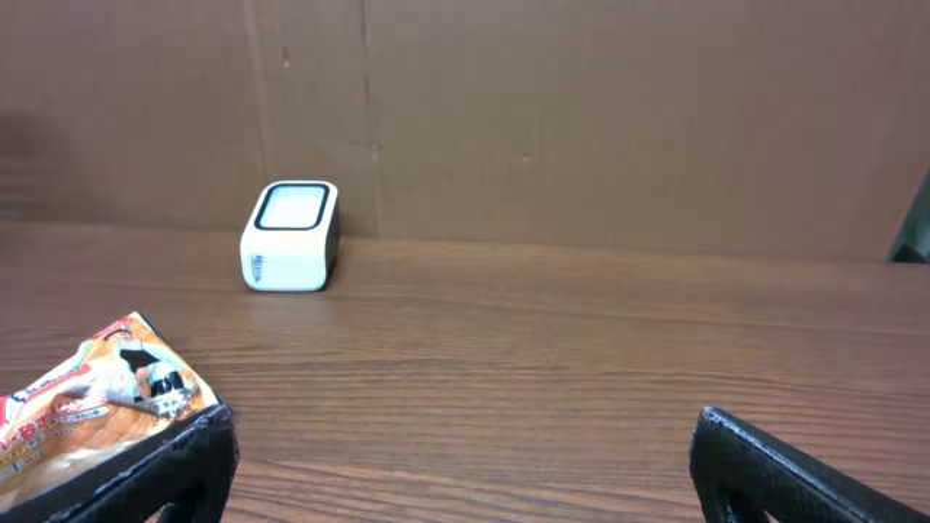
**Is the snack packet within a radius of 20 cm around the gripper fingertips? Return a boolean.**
False

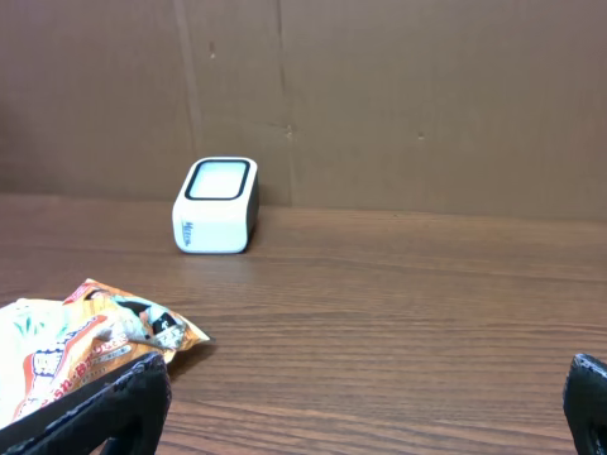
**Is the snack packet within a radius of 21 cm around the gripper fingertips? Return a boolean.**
False

